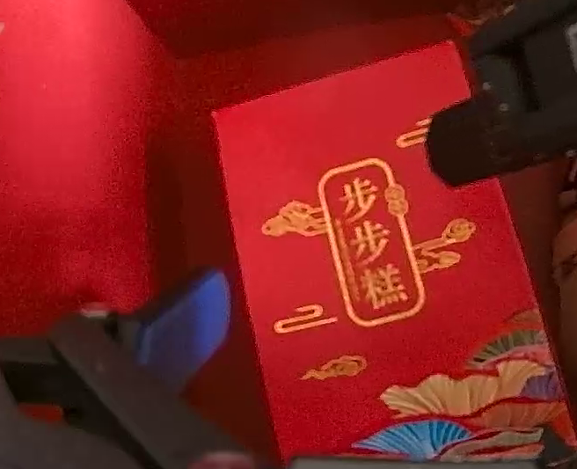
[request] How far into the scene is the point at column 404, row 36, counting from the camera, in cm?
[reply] 24.4cm
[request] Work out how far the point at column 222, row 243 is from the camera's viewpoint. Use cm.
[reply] 24.4cm
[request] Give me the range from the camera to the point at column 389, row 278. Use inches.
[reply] 7.3in
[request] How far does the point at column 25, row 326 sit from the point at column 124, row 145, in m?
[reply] 0.084m
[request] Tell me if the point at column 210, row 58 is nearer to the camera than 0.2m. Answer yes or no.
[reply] no
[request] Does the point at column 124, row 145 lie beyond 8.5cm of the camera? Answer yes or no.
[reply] yes
